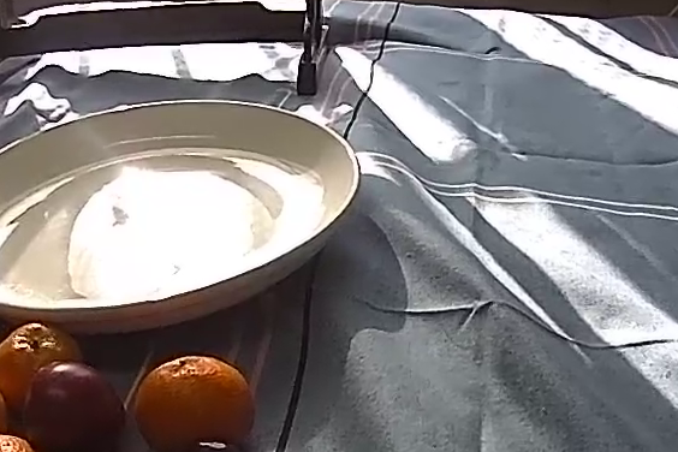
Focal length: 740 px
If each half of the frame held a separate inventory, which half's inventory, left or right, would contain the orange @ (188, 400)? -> left
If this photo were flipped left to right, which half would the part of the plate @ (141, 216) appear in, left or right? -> right
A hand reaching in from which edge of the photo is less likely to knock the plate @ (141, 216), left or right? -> right
